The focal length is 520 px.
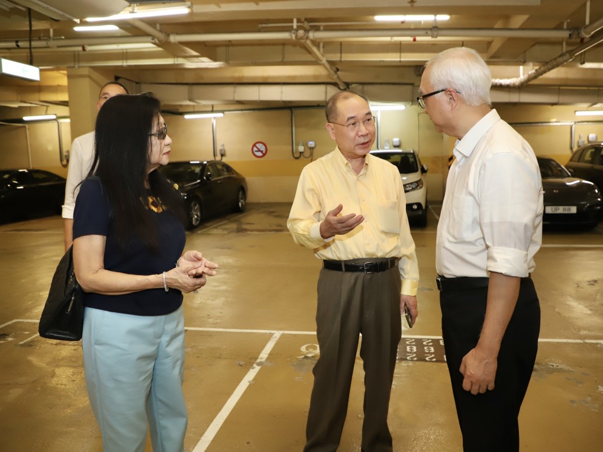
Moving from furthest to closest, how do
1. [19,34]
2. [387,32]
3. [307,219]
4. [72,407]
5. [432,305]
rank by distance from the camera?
[19,34]
[387,32]
[432,305]
[72,407]
[307,219]

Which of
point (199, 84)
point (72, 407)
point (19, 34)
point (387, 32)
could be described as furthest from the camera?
point (199, 84)

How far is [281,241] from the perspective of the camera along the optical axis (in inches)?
344

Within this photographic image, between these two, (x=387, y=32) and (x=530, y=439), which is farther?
(x=387, y=32)

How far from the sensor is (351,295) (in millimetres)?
2328

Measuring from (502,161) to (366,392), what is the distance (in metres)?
1.36

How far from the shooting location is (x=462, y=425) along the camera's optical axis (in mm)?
1764

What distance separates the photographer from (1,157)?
1649cm

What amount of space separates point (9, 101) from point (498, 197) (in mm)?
15429

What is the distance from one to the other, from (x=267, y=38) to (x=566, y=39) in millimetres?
5043

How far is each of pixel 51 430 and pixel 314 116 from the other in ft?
43.6

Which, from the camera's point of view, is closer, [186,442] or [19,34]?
[186,442]

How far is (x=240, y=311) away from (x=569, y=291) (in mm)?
3394

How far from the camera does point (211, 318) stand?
186 inches

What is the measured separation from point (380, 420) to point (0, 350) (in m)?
3.14

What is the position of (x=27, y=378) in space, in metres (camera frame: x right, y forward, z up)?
(-1.86, 3.50, -1.03)

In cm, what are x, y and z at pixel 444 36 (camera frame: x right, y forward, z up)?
(216, 778, 286)

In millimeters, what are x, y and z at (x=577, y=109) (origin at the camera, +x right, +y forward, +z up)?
(8274, 15482, 3499)

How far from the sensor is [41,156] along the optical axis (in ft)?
54.0

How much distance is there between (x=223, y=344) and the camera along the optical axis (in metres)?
4.06

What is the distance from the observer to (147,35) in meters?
8.25

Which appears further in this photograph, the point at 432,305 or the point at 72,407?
the point at 432,305

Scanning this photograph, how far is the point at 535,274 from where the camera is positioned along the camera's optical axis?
6123 millimetres
